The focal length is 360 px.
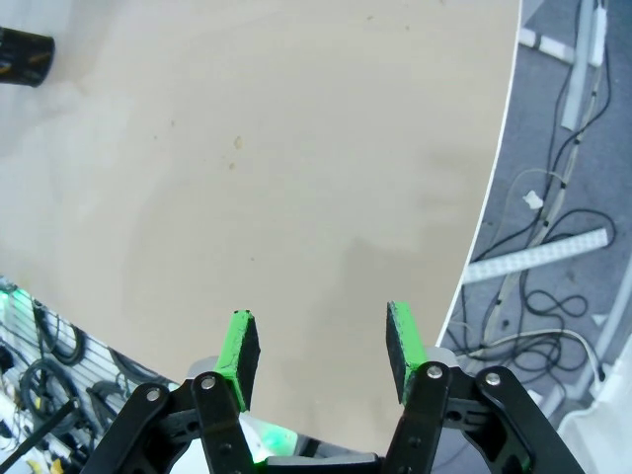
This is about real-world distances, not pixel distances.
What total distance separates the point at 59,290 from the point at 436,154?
0.513 meters

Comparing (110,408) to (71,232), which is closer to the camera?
(71,232)

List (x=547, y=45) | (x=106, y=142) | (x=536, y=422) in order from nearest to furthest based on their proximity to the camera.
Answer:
(x=536, y=422) → (x=106, y=142) → (x=547, y=45)

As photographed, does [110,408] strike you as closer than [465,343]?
Yes

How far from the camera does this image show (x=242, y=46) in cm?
29.8

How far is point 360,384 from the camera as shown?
336mm

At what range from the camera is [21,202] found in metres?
0.417

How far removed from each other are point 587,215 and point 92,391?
154.7 cm

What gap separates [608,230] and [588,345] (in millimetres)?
448

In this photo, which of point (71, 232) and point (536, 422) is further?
point (71, 232)

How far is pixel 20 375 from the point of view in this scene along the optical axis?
71.8cm

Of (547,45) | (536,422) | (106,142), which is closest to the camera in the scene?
(536,422)

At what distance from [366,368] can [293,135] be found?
228 mm

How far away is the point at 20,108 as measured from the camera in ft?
1.276

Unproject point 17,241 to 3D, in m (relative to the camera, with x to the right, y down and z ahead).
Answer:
(-0.486, -0.004, 0.435)

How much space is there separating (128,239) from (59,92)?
23.9 cm

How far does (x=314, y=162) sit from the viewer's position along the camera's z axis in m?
0.304

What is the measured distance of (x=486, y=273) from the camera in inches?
44.37

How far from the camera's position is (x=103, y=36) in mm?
332

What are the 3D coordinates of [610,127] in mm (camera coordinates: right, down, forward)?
(1047, -413, 915)

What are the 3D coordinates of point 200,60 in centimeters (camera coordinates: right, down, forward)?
(-11.4, -18.1, 31.0)

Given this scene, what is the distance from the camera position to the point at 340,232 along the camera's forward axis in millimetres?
311

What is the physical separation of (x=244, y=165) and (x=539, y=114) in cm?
111.3
